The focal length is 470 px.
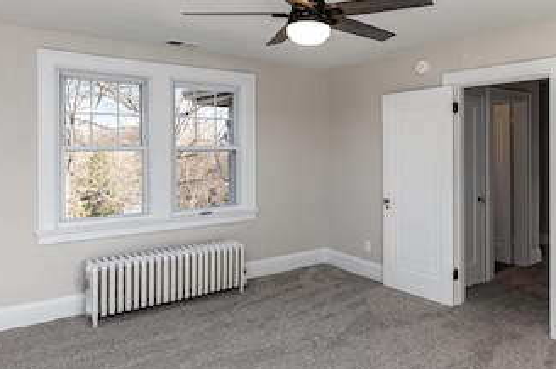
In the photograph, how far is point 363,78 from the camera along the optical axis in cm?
514

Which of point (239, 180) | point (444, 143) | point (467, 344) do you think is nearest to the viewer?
point (467, 344)

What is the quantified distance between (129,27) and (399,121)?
2.65 m

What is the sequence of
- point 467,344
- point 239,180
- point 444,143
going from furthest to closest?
point 239,180 → point 444,143 → point 467,344

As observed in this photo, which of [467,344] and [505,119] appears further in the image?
[505,119]

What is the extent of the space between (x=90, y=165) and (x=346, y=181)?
2.73 meters

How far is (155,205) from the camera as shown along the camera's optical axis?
4607 millimetres

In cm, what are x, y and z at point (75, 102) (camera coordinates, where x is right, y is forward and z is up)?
(-177, 427, 74)

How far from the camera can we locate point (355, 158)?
17.5 ft

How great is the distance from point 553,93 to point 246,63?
300 centimetres

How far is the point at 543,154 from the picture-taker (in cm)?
660

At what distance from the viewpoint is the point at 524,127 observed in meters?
5.72

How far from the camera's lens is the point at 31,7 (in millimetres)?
3377

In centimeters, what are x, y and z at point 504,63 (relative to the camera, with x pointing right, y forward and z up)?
(188, 370, 101)

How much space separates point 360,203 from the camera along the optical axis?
5.32 metres

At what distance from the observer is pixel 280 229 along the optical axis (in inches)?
214

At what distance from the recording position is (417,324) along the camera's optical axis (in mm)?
3859

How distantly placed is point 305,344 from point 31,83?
3.01 meters

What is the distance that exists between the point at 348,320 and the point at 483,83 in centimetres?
233

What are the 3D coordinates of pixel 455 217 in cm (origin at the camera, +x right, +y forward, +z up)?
(165, 425, -30)

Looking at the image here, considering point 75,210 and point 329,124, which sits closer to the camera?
point 75,210

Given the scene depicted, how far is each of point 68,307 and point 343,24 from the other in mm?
3324

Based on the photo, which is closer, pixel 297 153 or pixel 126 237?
pixel 126 237
